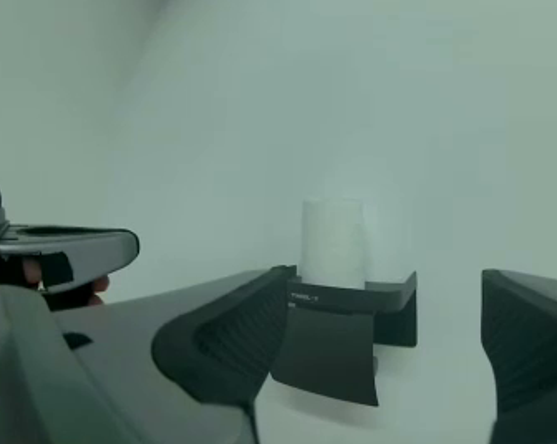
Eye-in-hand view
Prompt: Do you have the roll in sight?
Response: Yep

